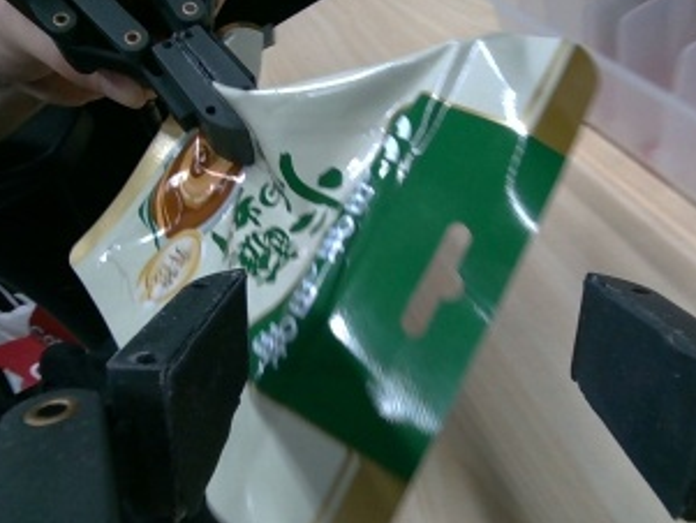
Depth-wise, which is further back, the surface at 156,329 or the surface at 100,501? The surface at 156,329
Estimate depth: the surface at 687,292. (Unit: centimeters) About 17.5 centimetres
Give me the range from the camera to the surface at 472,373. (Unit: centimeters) About 18.9 centimetres
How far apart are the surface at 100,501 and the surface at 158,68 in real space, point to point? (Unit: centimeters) About 15.4 centimetres
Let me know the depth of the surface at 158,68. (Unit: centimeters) About 17.0 centimetres
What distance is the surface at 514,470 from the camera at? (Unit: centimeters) About 16.3 centimetres
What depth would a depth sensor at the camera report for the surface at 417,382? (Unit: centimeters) About 10.9 centimetres
